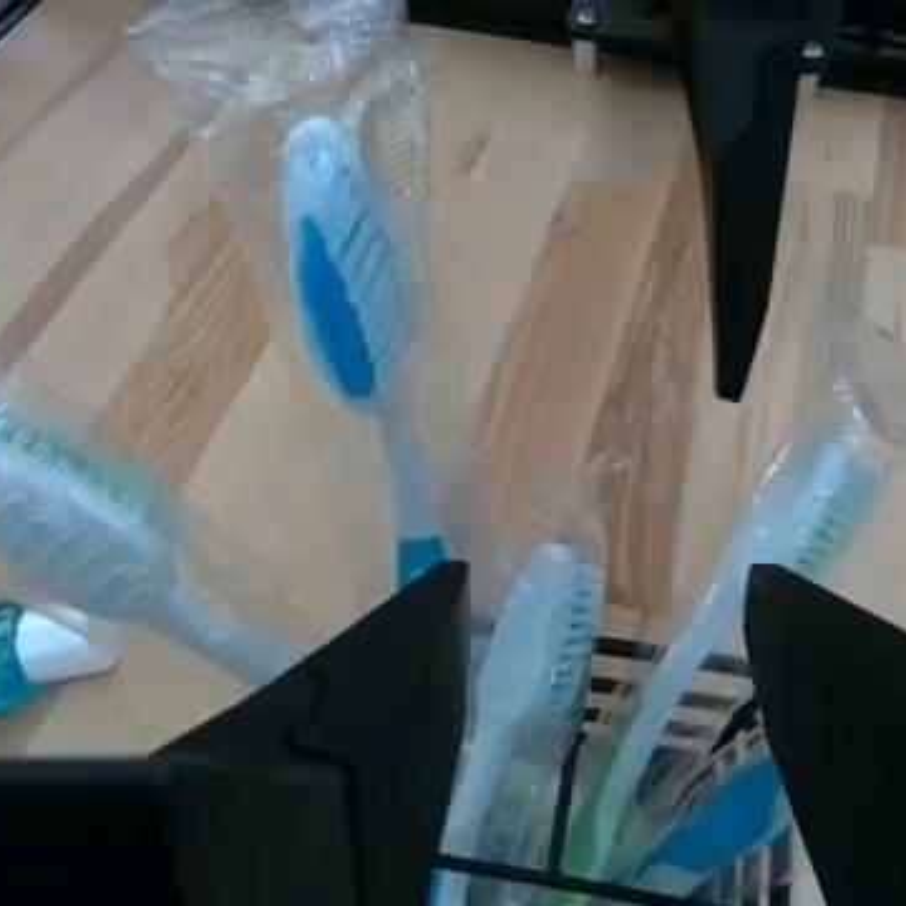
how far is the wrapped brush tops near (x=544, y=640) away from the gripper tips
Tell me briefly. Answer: Something like 1.0 inches.
